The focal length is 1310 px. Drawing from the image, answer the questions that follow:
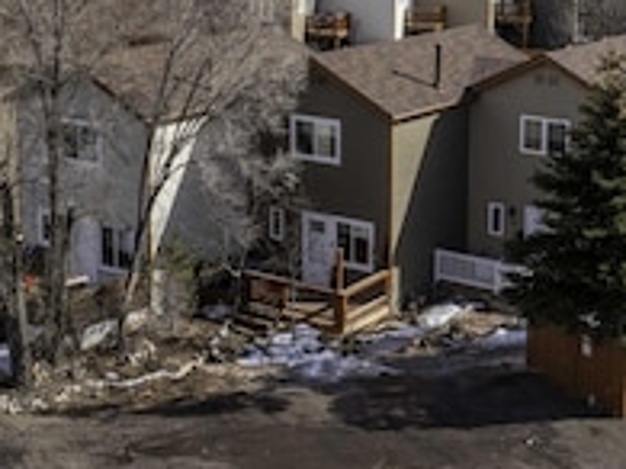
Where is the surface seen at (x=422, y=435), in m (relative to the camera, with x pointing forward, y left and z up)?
(20.70, -1.69, -3.09)

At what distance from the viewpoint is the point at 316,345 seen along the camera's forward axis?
26119 millimetres

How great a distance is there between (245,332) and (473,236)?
6.57 metres

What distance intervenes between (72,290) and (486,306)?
29.7 ft

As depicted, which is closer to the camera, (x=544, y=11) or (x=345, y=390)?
(x=345, y=390)

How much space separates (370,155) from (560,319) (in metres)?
8.55

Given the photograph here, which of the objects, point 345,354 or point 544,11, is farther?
point 544,11

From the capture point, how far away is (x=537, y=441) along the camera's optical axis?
20444 millimetres

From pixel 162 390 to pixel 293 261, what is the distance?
8.31 metres

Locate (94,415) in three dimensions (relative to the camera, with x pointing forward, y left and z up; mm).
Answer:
(22171, 3651, -3010)

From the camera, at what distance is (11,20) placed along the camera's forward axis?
73.0 feet

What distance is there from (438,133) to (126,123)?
7080mm

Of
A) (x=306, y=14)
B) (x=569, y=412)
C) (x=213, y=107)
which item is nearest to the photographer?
(x=569, y=412)

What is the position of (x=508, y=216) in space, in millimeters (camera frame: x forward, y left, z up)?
(30188, -4491, 426)

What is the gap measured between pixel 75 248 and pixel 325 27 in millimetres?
22799

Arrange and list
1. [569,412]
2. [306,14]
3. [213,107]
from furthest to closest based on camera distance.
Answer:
[306,14] → [213,107] → [569,412]

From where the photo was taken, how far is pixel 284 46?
28.5m

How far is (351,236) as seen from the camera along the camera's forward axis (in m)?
29.9

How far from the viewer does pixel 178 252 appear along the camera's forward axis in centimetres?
2791

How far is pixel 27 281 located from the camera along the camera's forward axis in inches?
1008

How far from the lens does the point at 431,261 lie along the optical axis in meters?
30.5

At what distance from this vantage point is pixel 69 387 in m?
23.7

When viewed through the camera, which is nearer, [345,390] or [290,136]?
[345,390]
